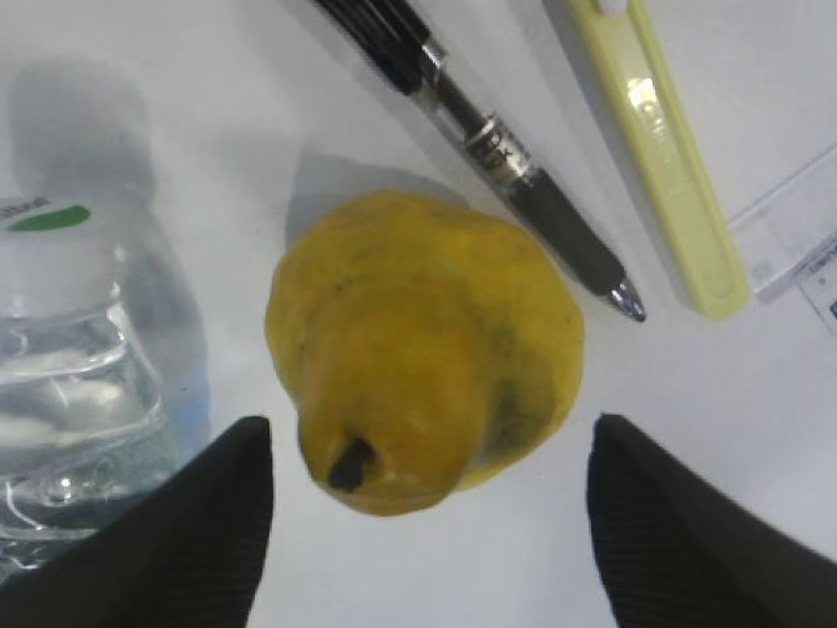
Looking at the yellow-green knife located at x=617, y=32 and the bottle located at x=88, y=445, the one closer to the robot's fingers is the bottle.
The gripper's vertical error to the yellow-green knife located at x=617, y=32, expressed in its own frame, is 75 mm up.
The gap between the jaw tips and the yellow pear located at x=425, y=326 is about 27 mm.
